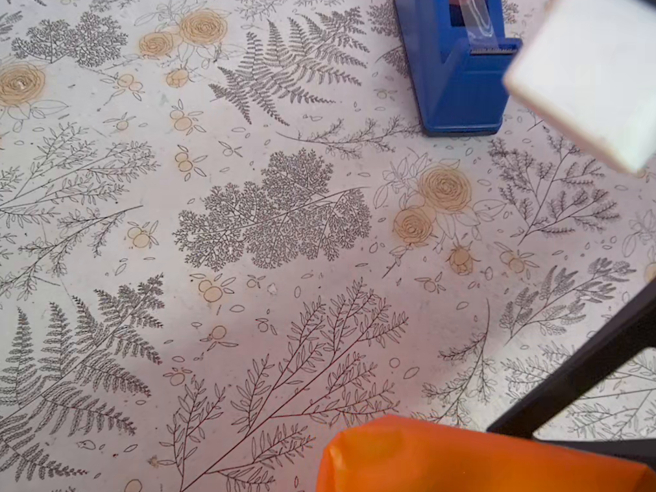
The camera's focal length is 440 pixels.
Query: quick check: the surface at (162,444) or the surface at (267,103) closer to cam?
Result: the surface at (162,444)
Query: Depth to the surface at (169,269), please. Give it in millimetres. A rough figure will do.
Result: 271 millimeters
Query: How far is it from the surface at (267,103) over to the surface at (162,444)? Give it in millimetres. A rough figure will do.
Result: 232 millimeters
